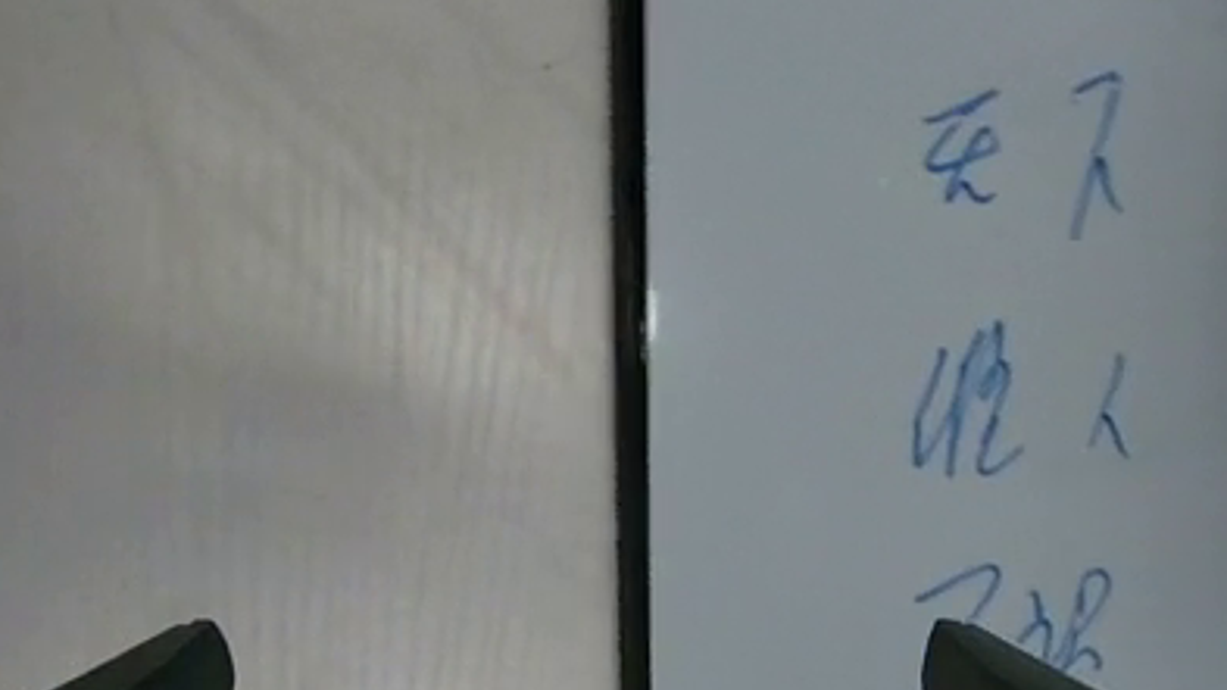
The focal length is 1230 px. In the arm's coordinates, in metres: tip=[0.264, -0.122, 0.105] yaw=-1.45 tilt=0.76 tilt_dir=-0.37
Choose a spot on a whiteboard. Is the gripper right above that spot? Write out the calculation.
Whiteboard: at (991, 35)
Where the gripper would land: (368, 493)
Gap right in the image ≈ 0.142 m
Gap up in the image ≈ 0.091 m
Image right, in the arm's axes = (cos(yaw), sin(yaw)) = (cos(-1.45), sin(-1.45)) = (0.121, -0.993)
Image up, in the arm's axes = (-sin(yaw), cos(yaw)) = (0.993, 0.121)
Move = gap right × image right + gap up × image up = 0.142 × (0.121, -0.993) + 0.091 × (0.993, 0.121) = (0.108, -0.130) m
New position = tip + move = (0.264, -0.122) + (0.108, -0.130) = (0.372, -0.252) m
Length of the move = √(0.108² + (-0.130)²) = 0.169 m
Lined up (within 0.02 m)? 0.169 ≥ 0.02, so no
